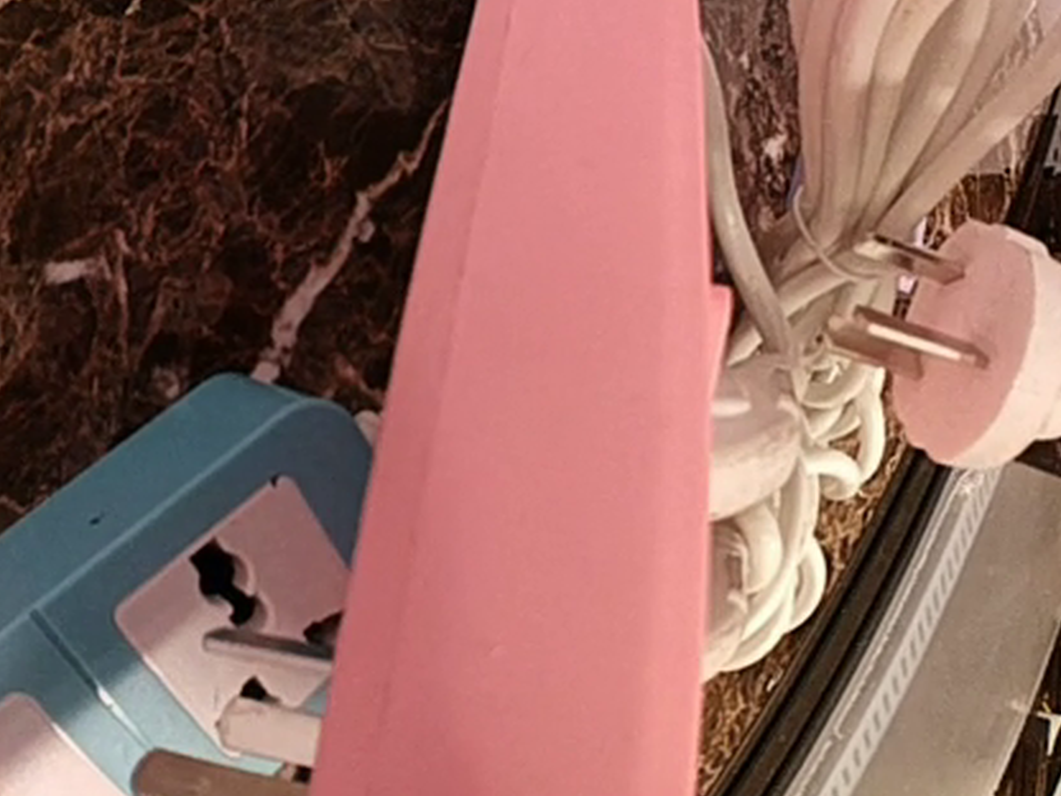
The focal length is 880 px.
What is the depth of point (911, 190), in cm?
12.7
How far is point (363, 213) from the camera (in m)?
0.168
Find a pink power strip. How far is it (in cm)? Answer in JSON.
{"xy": [508, 746], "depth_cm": 6.0}
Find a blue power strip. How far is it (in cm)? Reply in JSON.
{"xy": [21, 623], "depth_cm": 10.1}
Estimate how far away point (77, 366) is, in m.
0.133
